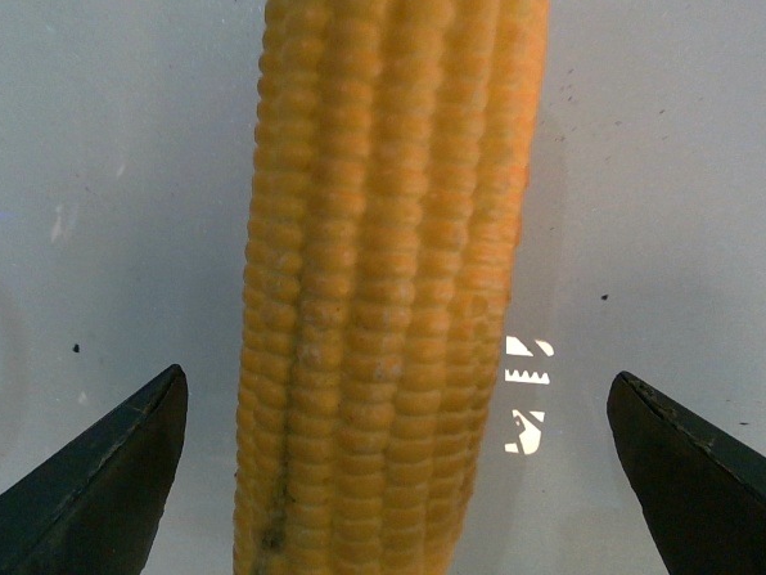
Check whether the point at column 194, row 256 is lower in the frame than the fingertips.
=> no
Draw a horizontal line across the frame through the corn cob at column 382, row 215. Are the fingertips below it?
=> yes
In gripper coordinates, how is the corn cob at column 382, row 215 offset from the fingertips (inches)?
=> 0.2 in left; 1.6 in up; 0.3 in back
